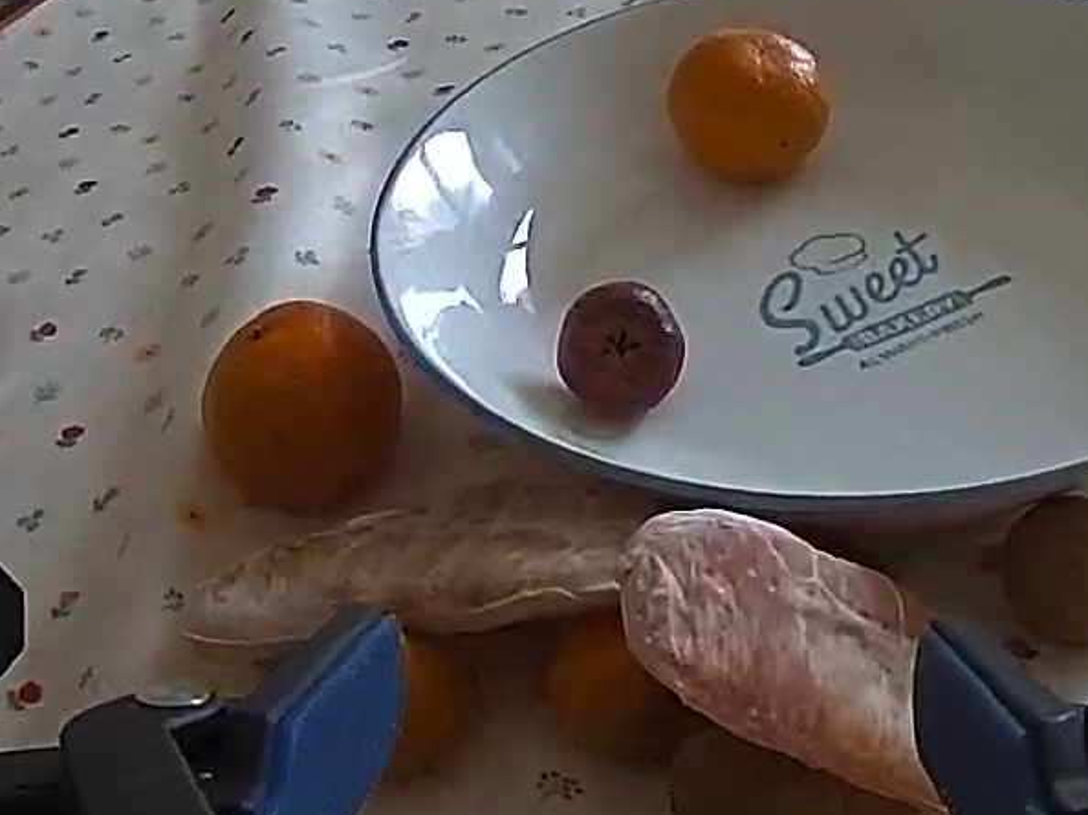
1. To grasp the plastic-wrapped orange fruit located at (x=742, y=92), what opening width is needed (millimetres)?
It's about 41 millimetres across.
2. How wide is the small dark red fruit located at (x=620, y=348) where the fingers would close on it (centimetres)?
I'd say 2.6 centimetres.
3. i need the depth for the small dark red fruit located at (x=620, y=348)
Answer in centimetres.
27.7 centimetres or so.
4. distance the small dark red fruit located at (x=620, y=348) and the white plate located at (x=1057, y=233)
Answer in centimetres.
Around 11.5 centimetres, point to point.
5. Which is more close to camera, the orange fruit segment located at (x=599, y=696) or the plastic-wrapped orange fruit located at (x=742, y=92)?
The orange fruit segment is closest.
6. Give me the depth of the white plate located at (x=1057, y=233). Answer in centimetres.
Roughly 31.9 centimetres from the viewpoint.
